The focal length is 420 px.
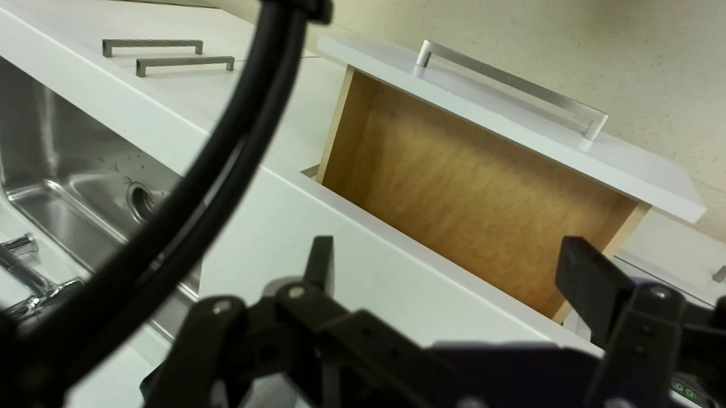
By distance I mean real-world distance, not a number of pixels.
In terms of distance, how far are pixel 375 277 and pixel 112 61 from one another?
68.5cm

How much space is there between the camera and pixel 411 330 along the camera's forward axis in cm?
56.2

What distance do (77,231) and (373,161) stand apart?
35.90 inches

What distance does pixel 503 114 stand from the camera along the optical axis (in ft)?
1.500

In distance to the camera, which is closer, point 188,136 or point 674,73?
point 188,136

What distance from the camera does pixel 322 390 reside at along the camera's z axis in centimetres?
10.0

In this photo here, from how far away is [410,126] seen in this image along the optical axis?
637 mm

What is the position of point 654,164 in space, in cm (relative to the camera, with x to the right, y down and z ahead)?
(32.5, -4.7, 47.0)

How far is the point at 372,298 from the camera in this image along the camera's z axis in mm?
577

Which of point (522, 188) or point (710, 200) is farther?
point (710, 200)

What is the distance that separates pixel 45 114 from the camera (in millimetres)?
1116

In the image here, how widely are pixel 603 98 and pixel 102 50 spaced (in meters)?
1.151

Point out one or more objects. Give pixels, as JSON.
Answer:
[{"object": "black cable", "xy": [244, 170]}]

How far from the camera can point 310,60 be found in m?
1.281

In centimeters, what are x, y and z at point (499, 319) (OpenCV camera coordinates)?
(15.7, 13.4, 49.0)

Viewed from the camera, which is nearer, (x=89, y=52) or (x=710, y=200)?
(x=89, y=52)

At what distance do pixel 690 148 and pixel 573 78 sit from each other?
1.045 feet

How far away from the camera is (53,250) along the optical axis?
3.515 feet
